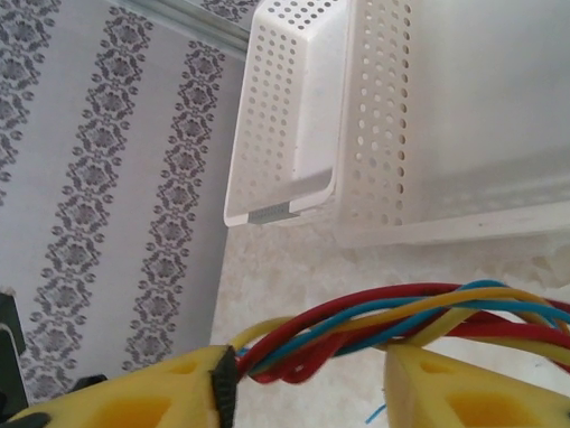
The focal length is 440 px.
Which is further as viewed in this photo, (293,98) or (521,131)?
(293,98)

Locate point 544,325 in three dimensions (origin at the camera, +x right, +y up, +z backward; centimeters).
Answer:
(6.1, -2.6, -10.1)

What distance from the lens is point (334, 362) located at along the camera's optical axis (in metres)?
0.423

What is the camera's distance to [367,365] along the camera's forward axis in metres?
0.384

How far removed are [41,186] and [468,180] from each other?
0.572 meters

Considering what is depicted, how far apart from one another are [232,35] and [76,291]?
498mm

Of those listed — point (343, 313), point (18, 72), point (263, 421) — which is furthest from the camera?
point (18, 72)

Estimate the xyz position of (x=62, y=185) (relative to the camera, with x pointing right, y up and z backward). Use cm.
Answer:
(-32.1, 4.2, -64.8)

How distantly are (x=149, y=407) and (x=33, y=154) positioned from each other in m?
0.659

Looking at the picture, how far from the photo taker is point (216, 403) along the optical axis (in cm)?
8.2

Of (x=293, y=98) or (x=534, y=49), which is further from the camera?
(x=293, y=98)

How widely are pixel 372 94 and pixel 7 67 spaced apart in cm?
53.9

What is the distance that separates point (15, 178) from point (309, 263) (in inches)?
16.90

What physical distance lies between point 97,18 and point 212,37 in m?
0.187

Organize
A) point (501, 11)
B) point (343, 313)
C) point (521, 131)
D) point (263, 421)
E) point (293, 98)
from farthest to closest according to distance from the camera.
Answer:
point (293, 98), point (263, 421), point (501, 11), point (521, 131), point (343, 313)

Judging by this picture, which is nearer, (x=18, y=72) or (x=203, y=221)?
(x=18, y=72)

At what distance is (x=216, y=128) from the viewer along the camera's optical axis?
783mm

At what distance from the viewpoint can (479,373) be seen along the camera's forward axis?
75 millimetres

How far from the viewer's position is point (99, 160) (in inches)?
26.65

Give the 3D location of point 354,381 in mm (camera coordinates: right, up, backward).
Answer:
(62, -150, -395)

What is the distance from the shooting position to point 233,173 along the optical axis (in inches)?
20.58

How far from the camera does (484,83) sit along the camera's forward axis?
33.3 centimetres

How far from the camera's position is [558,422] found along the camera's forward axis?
0.197 ft
